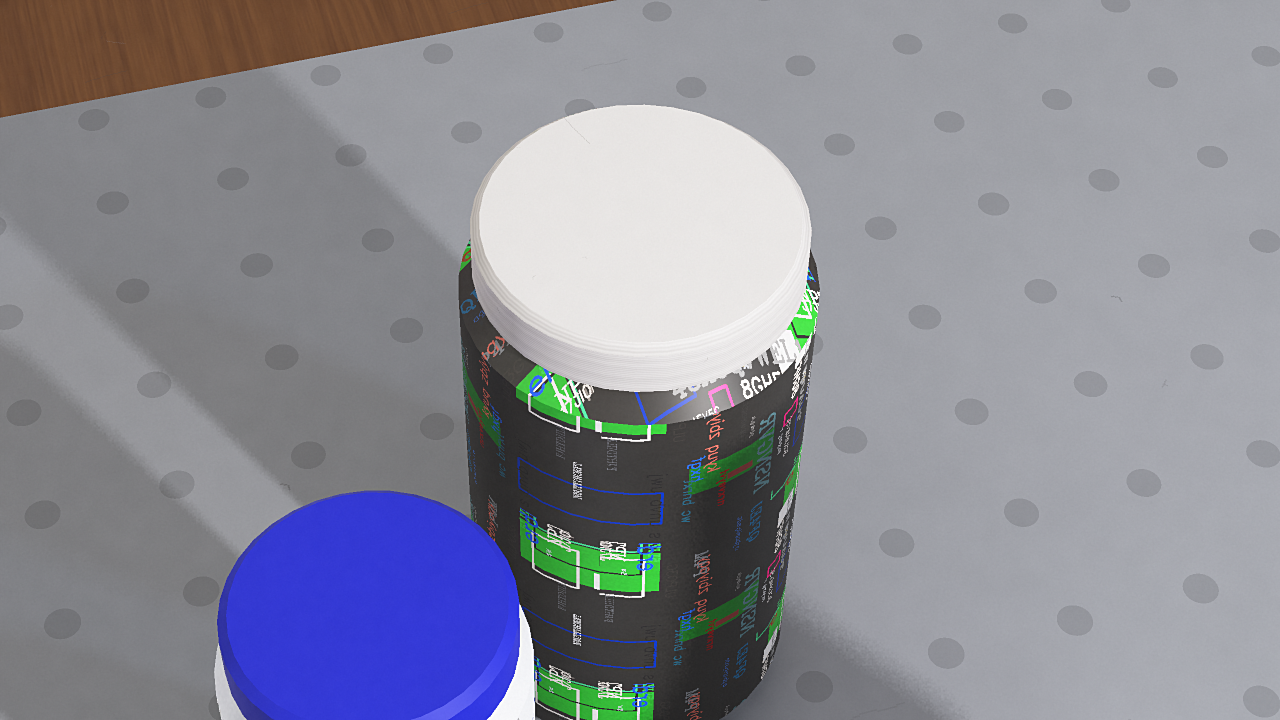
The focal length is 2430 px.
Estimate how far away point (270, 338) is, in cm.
67.5
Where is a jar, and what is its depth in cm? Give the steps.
Position in the image: (640, 403)
Endpoints: (465, 412), (805, 412)
Size in the image = 805 − 465 = 340 px
Real size ≈ 7.4 cm
Depth = focal length × real size ÷ size in the image = 2430 × 7.4 ÷ 340 = 52.9 cm
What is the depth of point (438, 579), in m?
0.48
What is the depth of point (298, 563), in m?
0.48
